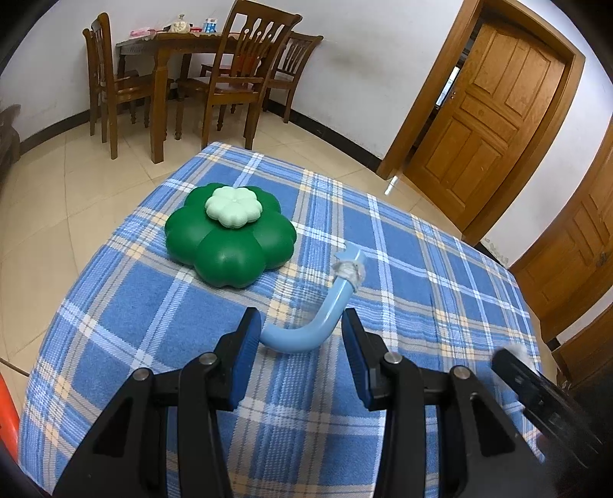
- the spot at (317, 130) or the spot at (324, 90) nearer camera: The spot at (324, 90).
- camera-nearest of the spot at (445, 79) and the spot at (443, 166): The spot at (445, 79).
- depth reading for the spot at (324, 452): 10 centimetres.
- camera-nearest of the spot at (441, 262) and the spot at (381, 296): The spot at (381, 296).
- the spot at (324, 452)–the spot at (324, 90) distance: 216 centimetres.
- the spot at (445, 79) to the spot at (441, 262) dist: 175 centimetres.
